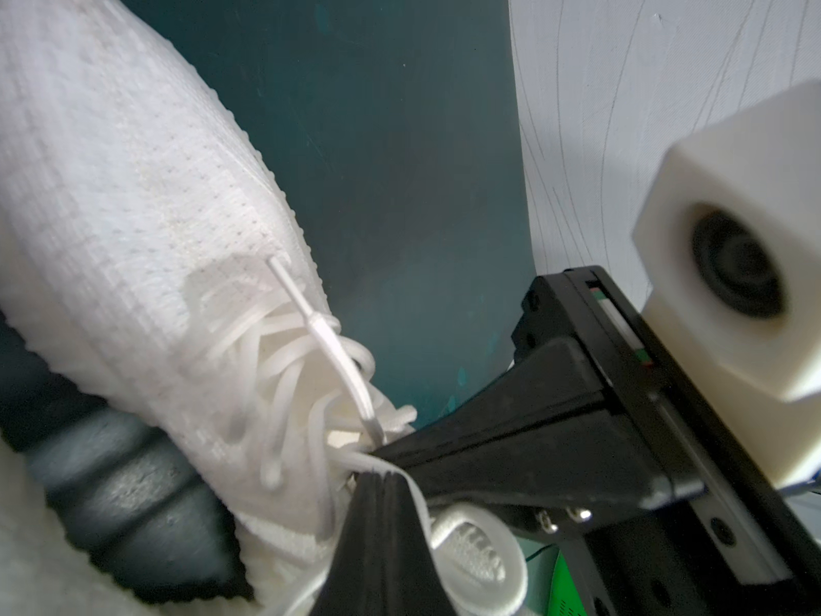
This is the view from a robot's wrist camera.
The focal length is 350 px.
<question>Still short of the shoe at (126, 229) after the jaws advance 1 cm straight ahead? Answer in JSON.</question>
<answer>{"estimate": true}</answer>
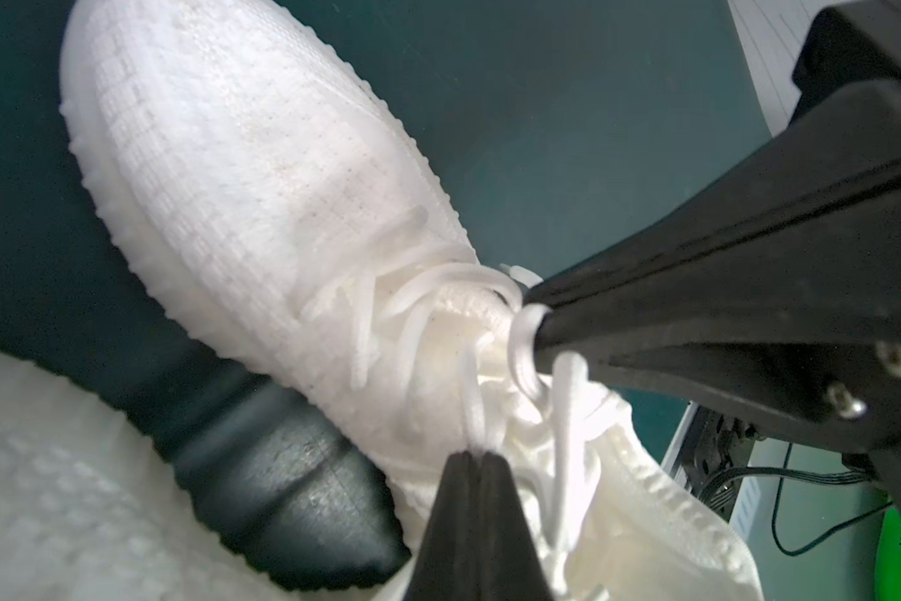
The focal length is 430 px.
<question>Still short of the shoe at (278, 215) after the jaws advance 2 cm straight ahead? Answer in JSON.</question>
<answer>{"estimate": true}</answer>
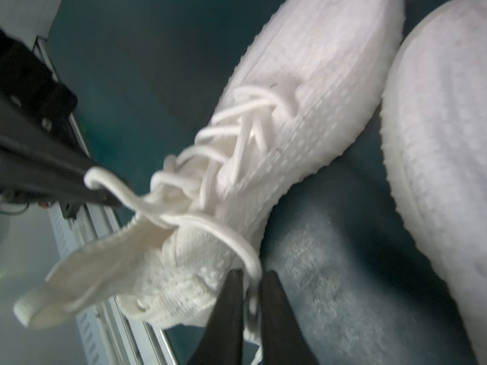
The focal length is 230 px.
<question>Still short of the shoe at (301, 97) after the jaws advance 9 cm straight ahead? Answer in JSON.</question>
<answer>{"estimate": false}</answer>
